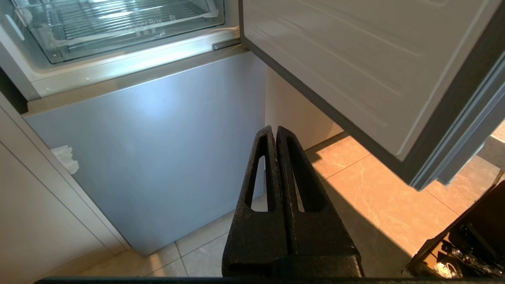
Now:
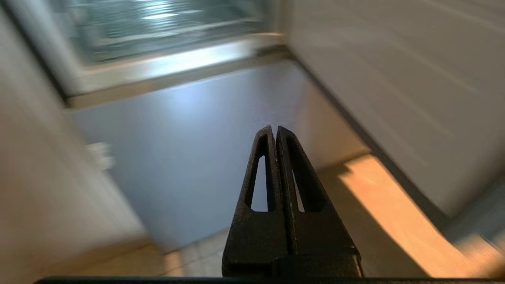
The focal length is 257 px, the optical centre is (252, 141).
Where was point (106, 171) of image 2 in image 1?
[74, 175]
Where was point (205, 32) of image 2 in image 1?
[164, 30]
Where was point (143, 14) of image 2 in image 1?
[98, 13]
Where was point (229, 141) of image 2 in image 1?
[198, 136]
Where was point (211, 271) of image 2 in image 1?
[193, 268]
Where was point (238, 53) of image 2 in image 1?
[198, 49]
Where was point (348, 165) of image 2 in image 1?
[320, 153]
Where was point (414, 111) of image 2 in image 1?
[357, 87]
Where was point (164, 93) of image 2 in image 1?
[126, 91]
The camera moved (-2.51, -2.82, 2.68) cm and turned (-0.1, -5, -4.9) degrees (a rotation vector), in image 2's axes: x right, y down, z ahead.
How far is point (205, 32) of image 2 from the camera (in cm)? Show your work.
Same point in image 1: (164, 30)
Lens distortion: small
Without the rotation = (164, 30) rotated by (0.1, 5, 4.9) degrees = (198, 26)
Shift in x = 198 - 205 = -7 px, too small to triangulate
Depth by eye ~ 65.0 cm
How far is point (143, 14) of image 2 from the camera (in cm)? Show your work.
Same point in image 1: (98, 13)
Lens distortion: small
Without the rotation = (98, 13) rotated by (0.1, 5, 4.9) degrees = (138, 7)
Shift in y = 7 - 14 = -7 px, too small to triangulate
Depth by eye ~ 59.4 cm
